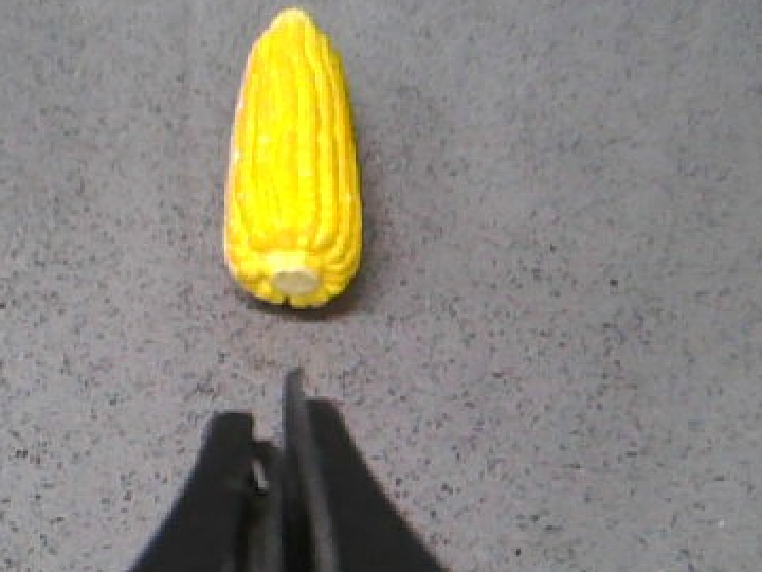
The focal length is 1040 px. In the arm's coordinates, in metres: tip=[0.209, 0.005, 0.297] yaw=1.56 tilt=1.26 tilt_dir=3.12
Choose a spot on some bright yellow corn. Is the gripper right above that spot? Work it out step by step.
Bright yellow corn: pixel (295, 210)
Where the gripper would land: below the picture
Error right in the picture: about 0.011 m
Error up in the picture: about 0.214 m
Picture right, in the arm's axes = (cos(yaw), sin(yaw)) = (cos(1.56), sin(1.56)) = (0.011, 1.000)
Picture up, in the arm's axes = (-sin(yaw), cos(yaw)) = (-1.000, 0.011)
Move = error right * picture right + error up * picture up = 0.011 * (0.011, 1.000) + 0.214 * (-1.000, 0.011) = (-0.214, 0.013) m
New position = tip + move = (0.209, 0.005) + (-0.214, 0.013) = (-0.005, 0.018) m
Distance to move = sqrt((-0.214)^2 + 0.013^2) = 0.214 m
Lined up (within 0.02 m)? 0.214 >= 0.02, so no
